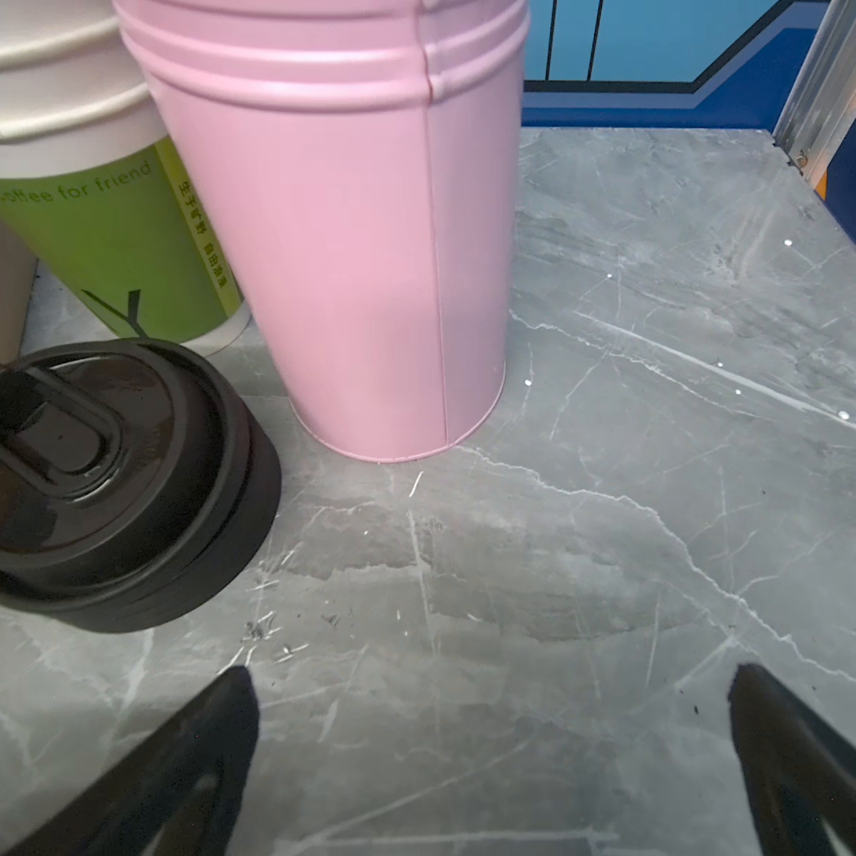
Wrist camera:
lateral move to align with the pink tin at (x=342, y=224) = 4cm to the left
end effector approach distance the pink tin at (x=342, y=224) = 7cm
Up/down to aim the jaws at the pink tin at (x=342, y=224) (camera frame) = Up
